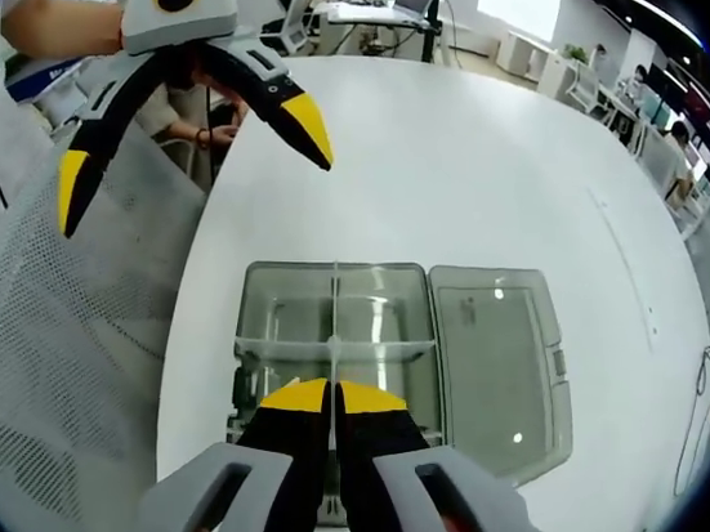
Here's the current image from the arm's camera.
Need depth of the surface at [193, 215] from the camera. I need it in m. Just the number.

0.246

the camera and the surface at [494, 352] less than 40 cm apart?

Yes.

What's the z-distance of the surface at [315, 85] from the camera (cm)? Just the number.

41.1

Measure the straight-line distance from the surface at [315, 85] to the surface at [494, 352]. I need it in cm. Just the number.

48.5

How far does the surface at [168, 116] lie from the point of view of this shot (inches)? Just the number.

21.4

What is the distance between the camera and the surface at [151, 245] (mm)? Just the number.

203

